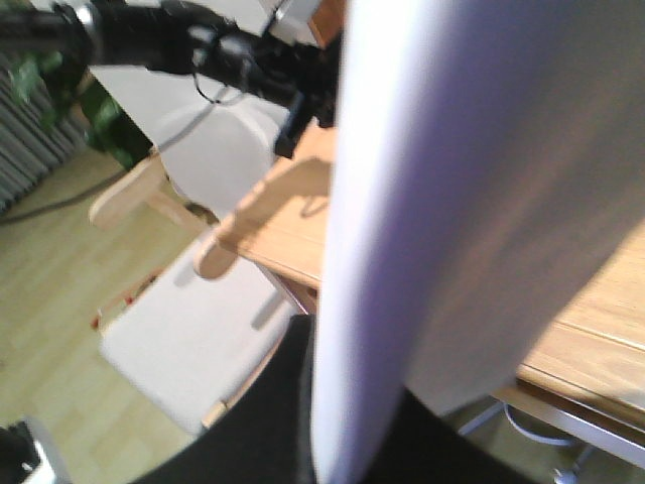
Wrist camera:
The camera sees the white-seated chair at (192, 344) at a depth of 43.6in.
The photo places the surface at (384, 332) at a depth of 3.0in.
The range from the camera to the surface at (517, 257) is 5.1in.
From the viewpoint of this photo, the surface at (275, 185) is 27.2in away.
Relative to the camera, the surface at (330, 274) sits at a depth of 3.1in.
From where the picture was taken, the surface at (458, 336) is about 4.2in away.
